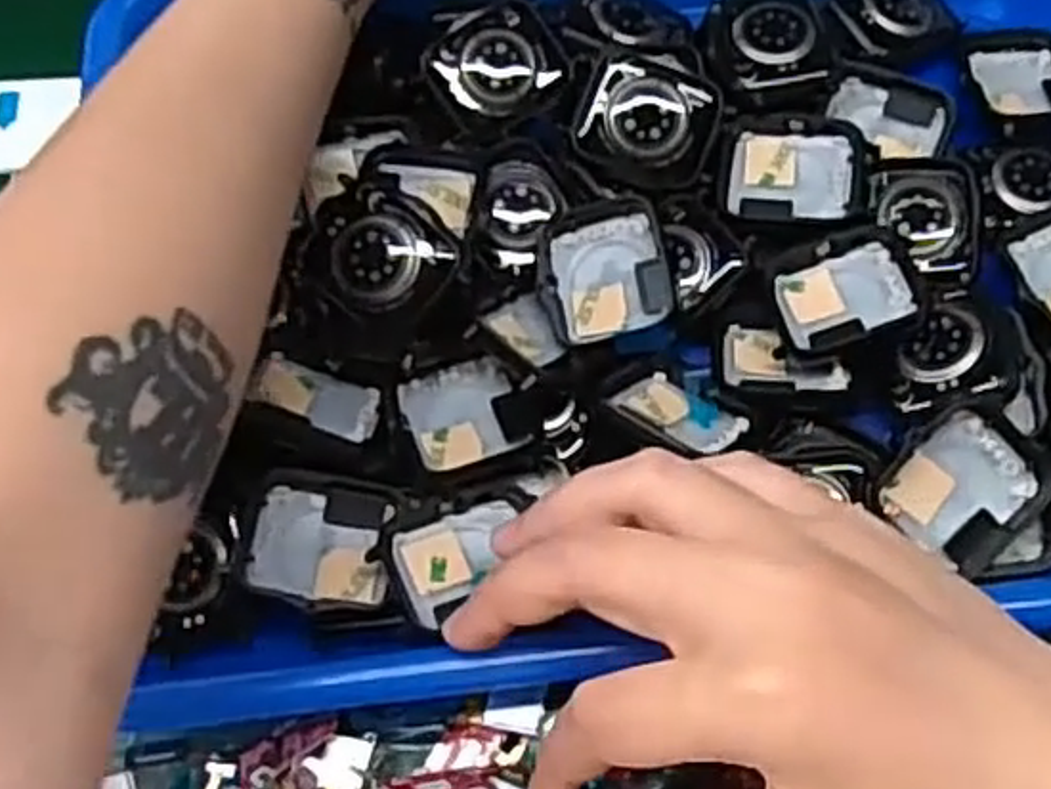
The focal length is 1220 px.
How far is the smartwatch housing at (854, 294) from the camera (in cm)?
35.0
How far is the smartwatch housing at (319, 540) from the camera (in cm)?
32.2
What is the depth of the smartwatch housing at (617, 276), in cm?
35.1
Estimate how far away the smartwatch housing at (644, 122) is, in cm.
36.3
